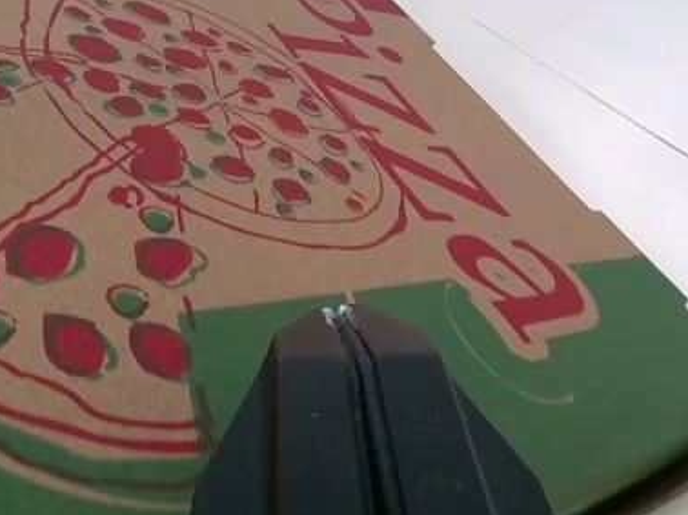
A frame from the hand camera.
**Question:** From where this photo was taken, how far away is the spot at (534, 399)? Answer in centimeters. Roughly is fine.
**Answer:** Close to 13 cm.

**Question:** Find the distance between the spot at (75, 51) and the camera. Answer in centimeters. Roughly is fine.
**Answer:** The camera is 15 cm from the spot at (75, 51).

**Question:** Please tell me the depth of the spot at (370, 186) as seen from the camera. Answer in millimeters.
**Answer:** Depth: 163 mm.

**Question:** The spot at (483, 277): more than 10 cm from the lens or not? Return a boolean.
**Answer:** true

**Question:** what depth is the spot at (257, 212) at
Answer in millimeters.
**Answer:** 137 mm or so.

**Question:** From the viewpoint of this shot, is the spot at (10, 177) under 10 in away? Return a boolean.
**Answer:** true

